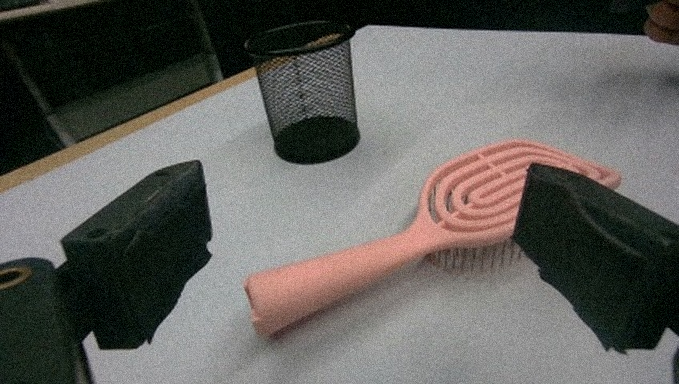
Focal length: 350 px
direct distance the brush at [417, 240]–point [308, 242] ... 76 mm.
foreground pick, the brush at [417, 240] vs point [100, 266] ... Point [100, 266].
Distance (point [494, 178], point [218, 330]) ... 182 mm.
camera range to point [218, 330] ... 186 mm.
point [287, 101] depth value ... 284 mm.
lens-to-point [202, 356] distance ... 175 mm.
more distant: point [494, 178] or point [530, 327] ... Point [494, 178].
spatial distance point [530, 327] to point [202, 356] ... 164 mm.
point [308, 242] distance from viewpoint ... 232 mm.
